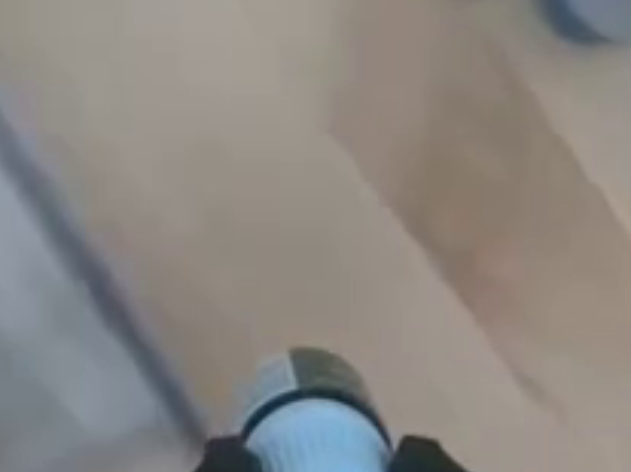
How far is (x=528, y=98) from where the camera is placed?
0.266 meters

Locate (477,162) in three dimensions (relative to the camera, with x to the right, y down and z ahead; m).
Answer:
(0.041, -0.018, 0.266)

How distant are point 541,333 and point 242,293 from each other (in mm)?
80

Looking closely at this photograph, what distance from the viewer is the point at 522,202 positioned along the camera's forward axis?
10.50 inches

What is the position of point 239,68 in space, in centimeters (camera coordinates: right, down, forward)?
(-2.1, -4.3, 26.3)

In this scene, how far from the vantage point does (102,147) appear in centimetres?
26.3

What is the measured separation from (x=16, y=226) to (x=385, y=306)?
0.337 ft

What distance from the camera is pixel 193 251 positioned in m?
0.264

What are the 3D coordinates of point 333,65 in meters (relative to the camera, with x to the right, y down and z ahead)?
(0.004, -0.044, 0.264)

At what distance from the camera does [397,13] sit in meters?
0.265

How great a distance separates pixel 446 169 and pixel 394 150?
0.014 m

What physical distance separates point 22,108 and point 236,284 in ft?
0.244

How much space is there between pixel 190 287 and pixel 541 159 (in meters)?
0.098

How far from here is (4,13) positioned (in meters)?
0.262

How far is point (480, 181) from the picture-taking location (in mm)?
266

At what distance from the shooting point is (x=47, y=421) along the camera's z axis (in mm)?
271

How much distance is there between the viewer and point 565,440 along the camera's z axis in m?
0.268

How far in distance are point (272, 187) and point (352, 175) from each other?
2.1 centimetres
